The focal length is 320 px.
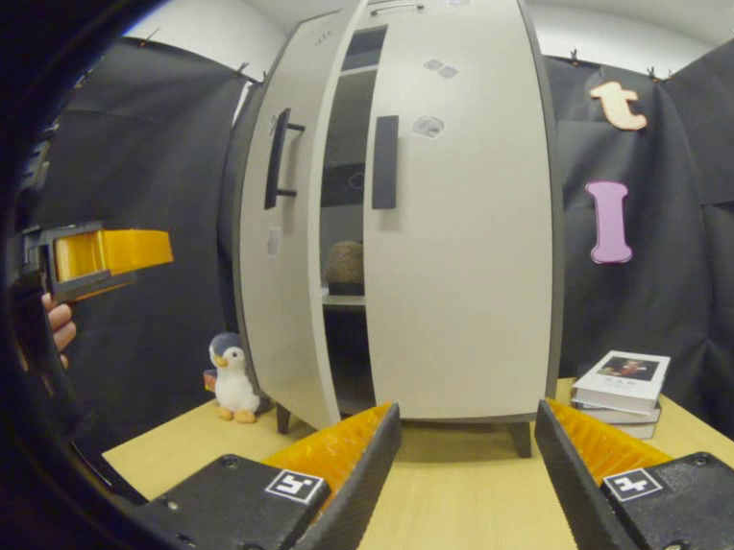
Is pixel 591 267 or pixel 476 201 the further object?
pixel 591 267

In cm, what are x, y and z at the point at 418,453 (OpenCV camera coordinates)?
(6.3, 34.1, 43.6)

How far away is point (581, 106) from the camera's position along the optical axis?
725mm

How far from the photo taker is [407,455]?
43.5 centimetres

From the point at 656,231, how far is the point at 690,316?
1.252 feet

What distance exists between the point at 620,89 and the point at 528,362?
120.6 centimetres

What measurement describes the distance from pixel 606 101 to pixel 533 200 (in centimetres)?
91.7

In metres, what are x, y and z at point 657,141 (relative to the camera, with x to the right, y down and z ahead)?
(0.954, -0.576, 0.611)

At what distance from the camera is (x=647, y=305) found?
680mm

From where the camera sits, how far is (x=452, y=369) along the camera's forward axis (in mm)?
375

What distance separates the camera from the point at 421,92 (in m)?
0.379

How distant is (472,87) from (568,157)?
0.604 m

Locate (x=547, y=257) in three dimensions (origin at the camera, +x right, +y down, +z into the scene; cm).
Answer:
(22.6, -2.7, 34.1)

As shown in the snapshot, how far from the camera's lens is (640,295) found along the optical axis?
687mm

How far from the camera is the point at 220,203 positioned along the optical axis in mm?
796

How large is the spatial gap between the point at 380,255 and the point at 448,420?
275 millimetres

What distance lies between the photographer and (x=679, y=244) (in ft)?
1.987

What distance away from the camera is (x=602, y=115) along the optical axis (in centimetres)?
69.1

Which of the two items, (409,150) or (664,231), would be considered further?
(664,231)

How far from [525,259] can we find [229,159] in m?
0.857

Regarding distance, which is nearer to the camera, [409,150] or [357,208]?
[409,150]
